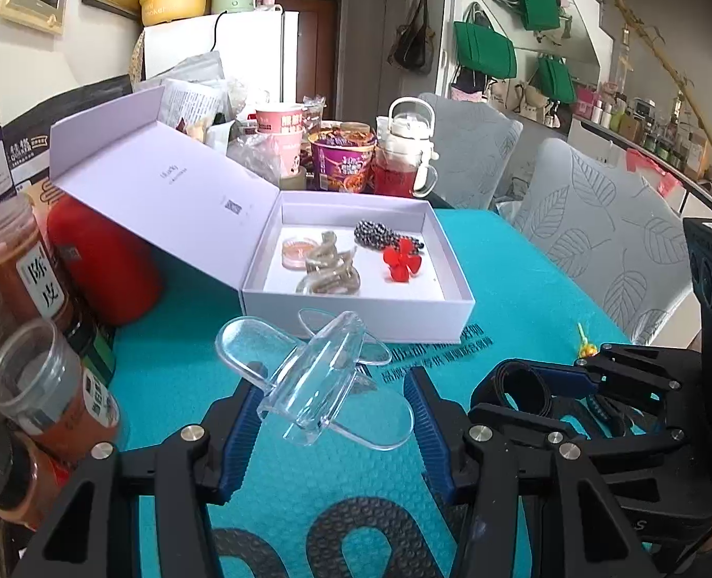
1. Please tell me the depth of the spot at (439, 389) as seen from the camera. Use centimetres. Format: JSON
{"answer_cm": 27.8}
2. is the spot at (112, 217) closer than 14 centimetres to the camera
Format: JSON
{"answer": false}
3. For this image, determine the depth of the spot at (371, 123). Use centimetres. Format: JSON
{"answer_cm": 300.5}
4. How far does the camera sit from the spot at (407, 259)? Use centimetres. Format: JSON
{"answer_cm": 38.7}
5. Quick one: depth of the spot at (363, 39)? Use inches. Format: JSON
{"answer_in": 102.3}
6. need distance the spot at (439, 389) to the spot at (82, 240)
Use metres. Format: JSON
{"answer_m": 0.368}
